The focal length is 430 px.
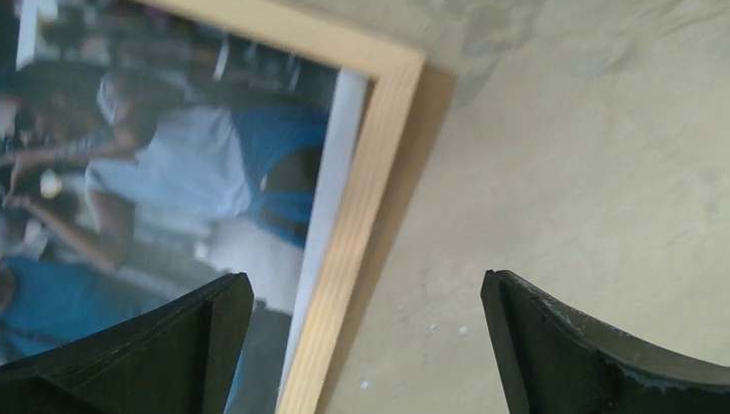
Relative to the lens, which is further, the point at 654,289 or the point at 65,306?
the point at 654,289

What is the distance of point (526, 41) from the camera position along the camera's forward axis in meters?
0.255

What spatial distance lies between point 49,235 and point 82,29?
0.110m

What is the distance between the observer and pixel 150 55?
0.771 feet

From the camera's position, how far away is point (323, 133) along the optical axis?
247mm

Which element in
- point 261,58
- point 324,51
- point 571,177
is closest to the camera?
point 324,51

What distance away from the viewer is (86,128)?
0.237m

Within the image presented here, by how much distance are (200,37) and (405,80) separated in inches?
4.42

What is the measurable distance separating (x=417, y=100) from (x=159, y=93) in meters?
0.142

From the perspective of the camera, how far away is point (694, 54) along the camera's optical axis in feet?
0.870

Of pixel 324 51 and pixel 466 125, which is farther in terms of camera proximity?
pixel 466 125

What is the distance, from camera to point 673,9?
0.260 m

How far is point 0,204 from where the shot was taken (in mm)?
238

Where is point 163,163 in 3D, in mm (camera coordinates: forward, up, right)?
(242, 24, -109)

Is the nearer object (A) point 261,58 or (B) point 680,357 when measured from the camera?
(B) point 680,357

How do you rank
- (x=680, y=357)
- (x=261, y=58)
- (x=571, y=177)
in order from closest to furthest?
1. (x=680, y=357)
2. (x=261, y=58)
3. (x=571, y=177)

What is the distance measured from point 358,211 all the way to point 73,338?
0.575ft

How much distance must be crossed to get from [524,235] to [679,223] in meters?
0.112

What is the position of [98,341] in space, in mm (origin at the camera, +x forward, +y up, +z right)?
(89, -27, -53)

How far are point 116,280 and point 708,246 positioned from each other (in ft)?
1.236

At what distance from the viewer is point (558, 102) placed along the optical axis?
0.261 meters

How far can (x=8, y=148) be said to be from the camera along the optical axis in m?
0.235

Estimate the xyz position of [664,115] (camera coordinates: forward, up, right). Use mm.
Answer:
(268, 60, 195)
